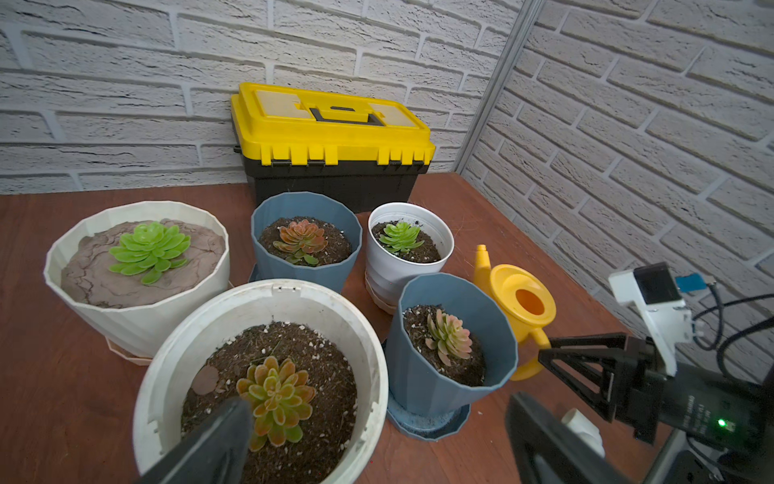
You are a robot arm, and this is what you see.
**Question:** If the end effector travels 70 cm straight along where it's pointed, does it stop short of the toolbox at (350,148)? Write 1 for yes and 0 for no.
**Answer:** 0

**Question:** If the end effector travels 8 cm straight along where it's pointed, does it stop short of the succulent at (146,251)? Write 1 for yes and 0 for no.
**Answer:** 1

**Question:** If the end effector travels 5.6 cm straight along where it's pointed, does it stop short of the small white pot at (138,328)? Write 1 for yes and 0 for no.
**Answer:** 1

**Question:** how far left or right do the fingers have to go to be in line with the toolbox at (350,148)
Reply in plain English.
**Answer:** Relative to the jaws, the side-to-side position of the toolbox at (350,148) is 5.2 cm to the left.

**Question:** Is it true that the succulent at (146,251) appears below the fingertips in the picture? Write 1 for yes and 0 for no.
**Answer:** 0.

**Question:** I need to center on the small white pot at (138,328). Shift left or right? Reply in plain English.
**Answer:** From the hand's current position, the small white pot at (138,328) is to the left.

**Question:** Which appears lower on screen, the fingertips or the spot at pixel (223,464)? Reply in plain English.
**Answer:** In the photo, the spot at pixel (223,464) appears lower than the fingertips.

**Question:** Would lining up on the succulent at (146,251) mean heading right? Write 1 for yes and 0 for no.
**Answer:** 0

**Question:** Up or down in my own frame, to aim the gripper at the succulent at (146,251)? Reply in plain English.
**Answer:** For pointing at the succulent at (146,251), the required vertical shift in the tool frame is down.

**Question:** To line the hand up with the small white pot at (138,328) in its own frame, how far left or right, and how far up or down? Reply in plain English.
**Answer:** The in-plane displacement from the gripper axis to the small white pot at (138,328) amounts to 21.4 cm to the left and 7.8 cm down.

